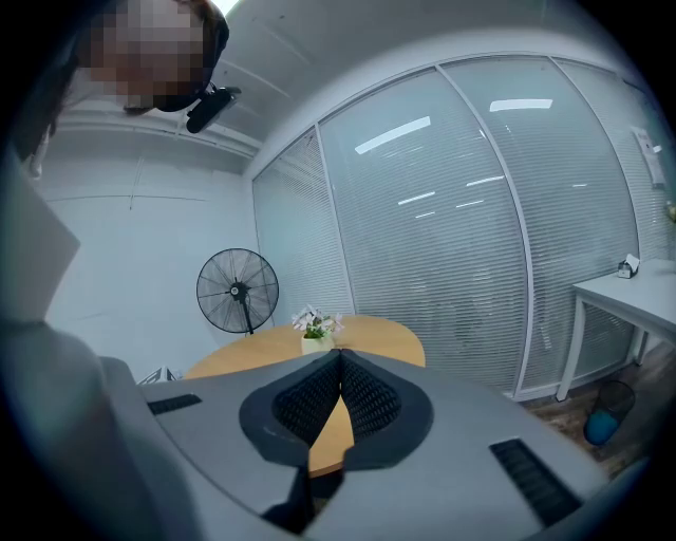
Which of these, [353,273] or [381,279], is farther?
[353,273]

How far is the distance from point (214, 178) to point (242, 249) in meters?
1.167

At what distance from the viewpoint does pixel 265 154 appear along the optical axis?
60.22 inches

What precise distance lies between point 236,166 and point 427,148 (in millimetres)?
2309

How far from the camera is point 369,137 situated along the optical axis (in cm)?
92.8

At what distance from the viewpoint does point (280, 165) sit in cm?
141.0

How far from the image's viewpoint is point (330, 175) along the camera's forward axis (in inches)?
44.03

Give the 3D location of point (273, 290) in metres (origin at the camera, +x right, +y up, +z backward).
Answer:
(-0.651, -0.193, -1.434)

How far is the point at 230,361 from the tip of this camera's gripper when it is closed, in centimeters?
72.8

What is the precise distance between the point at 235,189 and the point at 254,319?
163.6cm

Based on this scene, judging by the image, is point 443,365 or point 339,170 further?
point 339,170

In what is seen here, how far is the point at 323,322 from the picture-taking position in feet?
1.816

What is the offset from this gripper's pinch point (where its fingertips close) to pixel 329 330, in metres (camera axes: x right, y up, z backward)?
(-0.037, -0.157, -0.426)

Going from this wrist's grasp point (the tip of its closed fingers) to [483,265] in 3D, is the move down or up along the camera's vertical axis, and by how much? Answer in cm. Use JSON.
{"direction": "up", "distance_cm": 7.4}

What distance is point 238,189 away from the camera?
5.695 ft

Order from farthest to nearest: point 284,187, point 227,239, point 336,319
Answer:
point 227,239, point 284,187, point 336,319

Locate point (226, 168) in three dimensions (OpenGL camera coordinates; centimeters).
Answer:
(-152.0, 133.7, -162.1)

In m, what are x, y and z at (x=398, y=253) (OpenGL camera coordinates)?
(0.344, 0.101, -0.927)

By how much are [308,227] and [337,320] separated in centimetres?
91.6

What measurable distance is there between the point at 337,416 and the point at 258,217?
1.920 meters

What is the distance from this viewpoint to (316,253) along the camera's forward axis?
125.3 centimetres

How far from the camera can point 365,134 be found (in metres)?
0.935

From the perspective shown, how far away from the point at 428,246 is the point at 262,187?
1.779 meters

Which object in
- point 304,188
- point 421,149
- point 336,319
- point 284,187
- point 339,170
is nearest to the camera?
point 336,319

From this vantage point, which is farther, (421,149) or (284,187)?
(284,187)

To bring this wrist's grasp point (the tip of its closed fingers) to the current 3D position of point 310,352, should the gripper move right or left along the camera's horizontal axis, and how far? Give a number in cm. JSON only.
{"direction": "left", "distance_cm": 11.1}

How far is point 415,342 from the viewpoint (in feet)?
1.713
